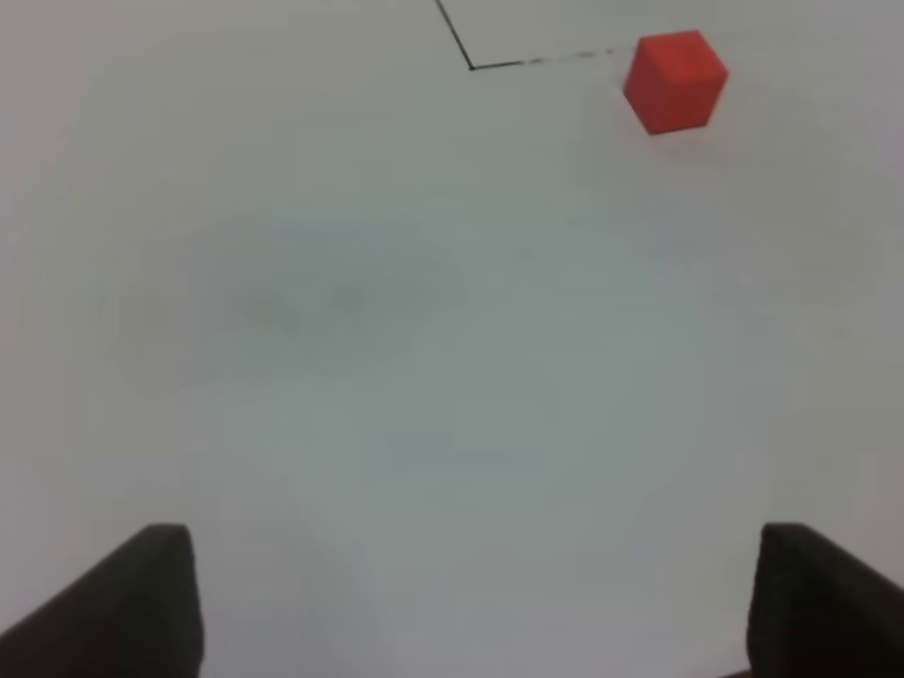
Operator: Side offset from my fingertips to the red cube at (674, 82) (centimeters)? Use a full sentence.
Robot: The side offset from the fingertips to the red cube at (674, 82) works out to 11.9 cm to the right.
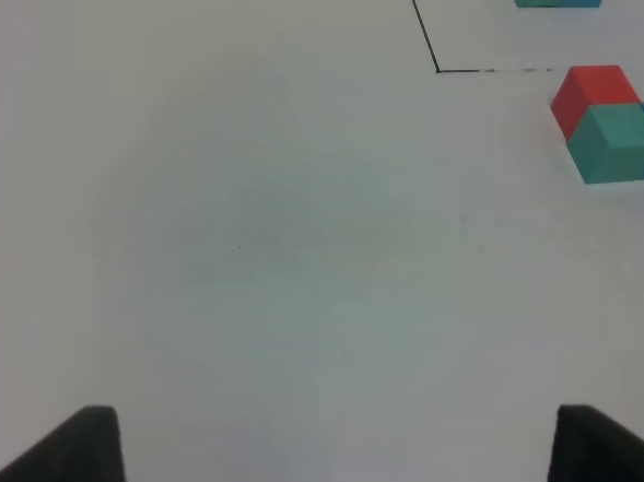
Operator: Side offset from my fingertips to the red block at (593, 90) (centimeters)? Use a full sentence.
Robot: The side offset from the fingertips to the red block at (593, 90) works out to 19.2 cm to the right.
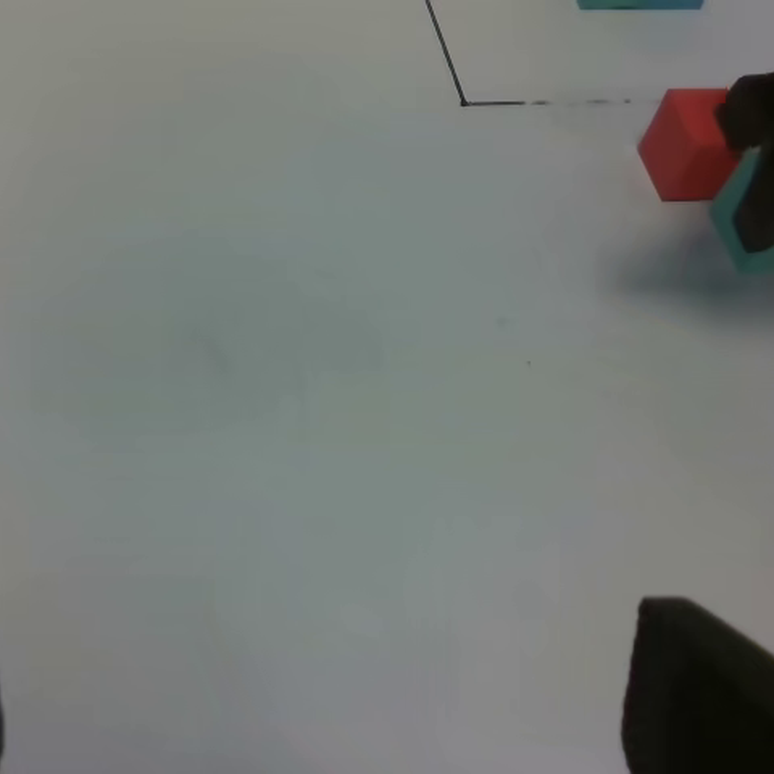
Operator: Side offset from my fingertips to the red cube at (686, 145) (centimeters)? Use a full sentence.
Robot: The side offset from the fingertips to the red cube at (686, 145) works out to 18.9 cm to the right.
